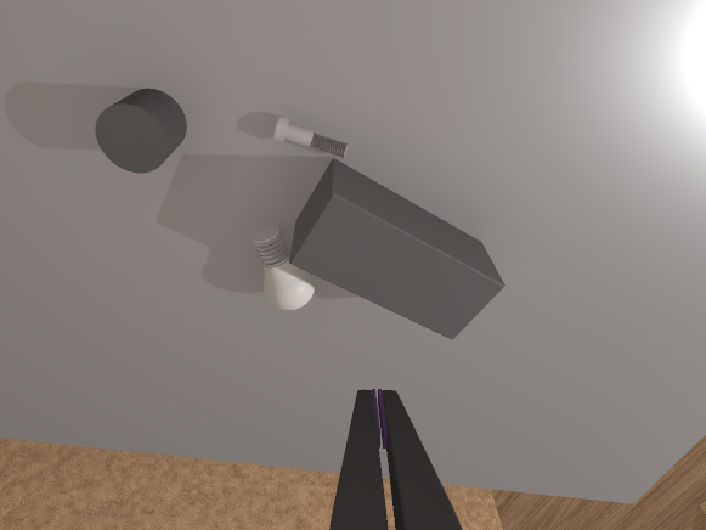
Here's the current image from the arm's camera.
What's the depth of the cylinder at (141, 130) in this frame in m? Digits only. Answer: 0.19
Of point (236, 451) and the bulb at (280, 274), which is a longer way from the camera? Answer: point (236, 451)
What's the camera depth reading for the block at (393, 252) in m? Digits only. Answer: 0.21
I'd like the distance from the camera to the bolt at (306, 137). Give it in m. Digits only. Answer: 0.22
